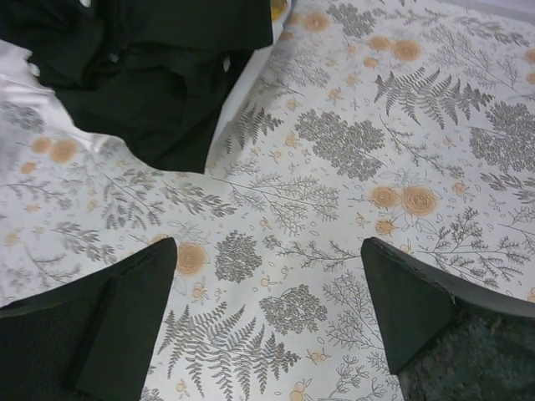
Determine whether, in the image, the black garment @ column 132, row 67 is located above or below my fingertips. above
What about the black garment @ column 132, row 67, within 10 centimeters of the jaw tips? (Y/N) N
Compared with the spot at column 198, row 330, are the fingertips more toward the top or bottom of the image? top
